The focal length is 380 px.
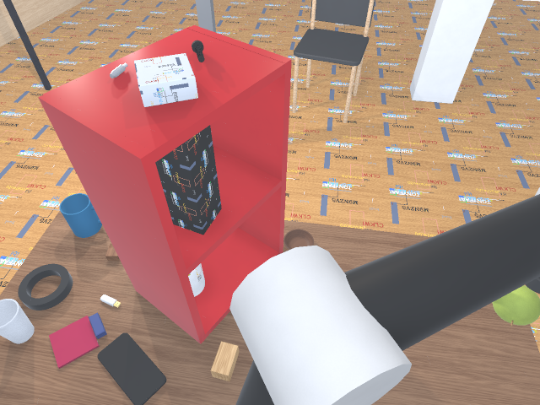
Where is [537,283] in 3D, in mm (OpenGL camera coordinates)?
(375, -113, -533)

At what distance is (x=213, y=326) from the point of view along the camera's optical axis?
0.840 m

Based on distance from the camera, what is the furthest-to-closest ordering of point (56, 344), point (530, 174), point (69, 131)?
point (530, 174) > point (56, 344) > point (69, 131)

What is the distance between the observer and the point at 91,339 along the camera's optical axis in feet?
2.702

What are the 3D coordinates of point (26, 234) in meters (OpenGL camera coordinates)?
(-1.297, -0.173, -2.026)

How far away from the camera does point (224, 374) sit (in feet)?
2.447

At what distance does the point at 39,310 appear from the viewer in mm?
875

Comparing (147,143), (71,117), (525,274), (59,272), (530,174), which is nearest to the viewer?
(525,274)

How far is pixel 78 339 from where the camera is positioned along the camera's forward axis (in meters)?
0.823

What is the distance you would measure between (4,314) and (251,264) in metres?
0.542

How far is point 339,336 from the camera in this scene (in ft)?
0.756

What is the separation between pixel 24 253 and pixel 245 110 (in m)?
1.774

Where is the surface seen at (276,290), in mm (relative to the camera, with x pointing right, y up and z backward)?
(4, -59, -256)

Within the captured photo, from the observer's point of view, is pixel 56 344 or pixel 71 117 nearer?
pixel 71 117

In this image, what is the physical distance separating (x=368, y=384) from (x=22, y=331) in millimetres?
836

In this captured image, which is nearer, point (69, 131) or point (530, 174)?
point (69, 131)

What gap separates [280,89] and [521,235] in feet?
1.400

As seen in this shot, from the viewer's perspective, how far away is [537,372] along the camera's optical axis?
78.4 centimetres

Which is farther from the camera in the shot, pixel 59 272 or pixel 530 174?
pixel 530 174

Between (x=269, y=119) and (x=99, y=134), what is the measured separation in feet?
1.031

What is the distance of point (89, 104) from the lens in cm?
51.7

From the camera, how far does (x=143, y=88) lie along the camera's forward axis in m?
0.492

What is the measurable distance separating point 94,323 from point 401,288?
76.9 centimetres
